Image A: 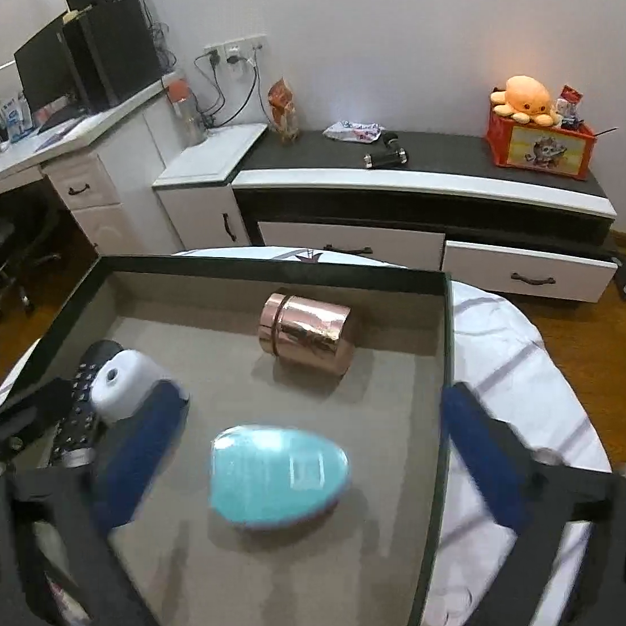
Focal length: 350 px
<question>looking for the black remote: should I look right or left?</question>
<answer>left</answer>
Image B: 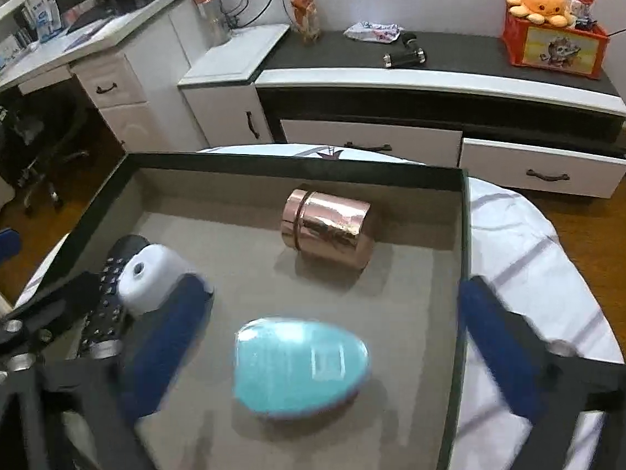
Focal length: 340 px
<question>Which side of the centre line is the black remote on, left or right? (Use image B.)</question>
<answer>left</answer>
